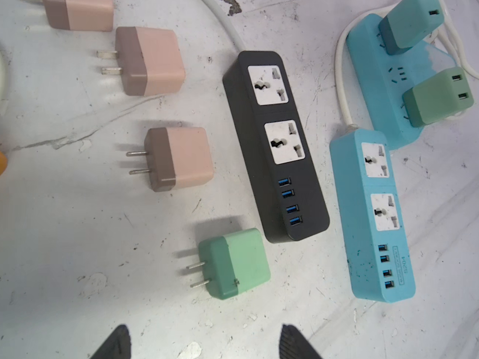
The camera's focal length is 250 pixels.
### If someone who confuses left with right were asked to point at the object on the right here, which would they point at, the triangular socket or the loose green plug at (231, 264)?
the loose green plug

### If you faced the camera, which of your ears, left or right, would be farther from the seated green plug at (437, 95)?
right

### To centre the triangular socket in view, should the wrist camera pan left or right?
right

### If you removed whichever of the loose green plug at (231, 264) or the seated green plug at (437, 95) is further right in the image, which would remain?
the loose green plug

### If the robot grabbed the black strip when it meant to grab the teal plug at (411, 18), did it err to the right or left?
left

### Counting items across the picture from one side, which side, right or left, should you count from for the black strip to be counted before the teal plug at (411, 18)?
left

